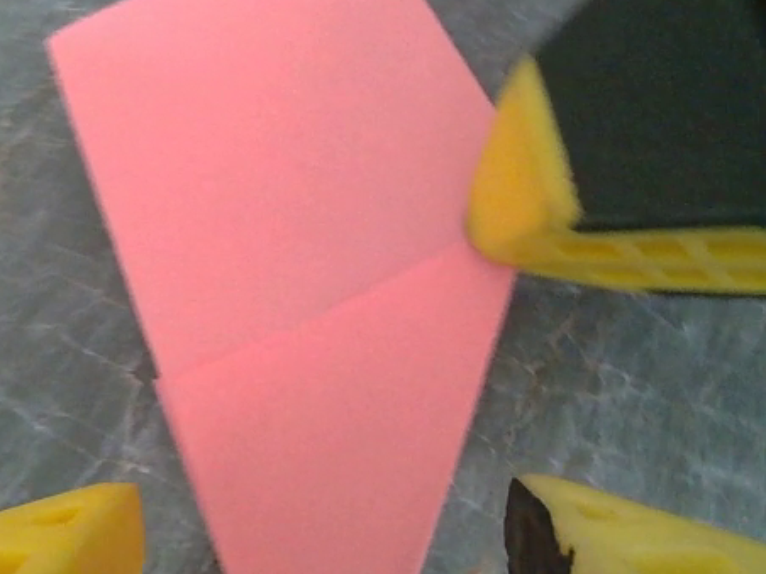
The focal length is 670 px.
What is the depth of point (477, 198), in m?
0.14
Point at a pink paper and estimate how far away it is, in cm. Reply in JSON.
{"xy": [278, 112], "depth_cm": 17.6}
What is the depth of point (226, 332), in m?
0.16
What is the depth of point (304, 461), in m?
0.15
